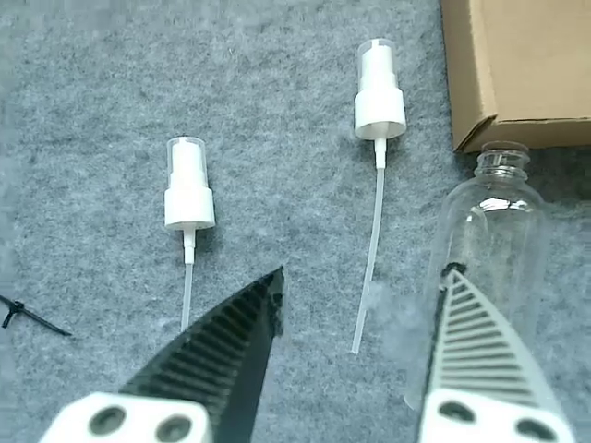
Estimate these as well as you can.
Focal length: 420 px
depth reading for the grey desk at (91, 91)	22.1 cm.
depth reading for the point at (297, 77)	20.7 cm.
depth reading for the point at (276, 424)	18.9 cm.
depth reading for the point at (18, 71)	22.8 cm.
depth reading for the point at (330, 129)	20.2 cm.
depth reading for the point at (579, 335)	17.7 cm.
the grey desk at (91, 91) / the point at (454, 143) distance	18.5 cm.
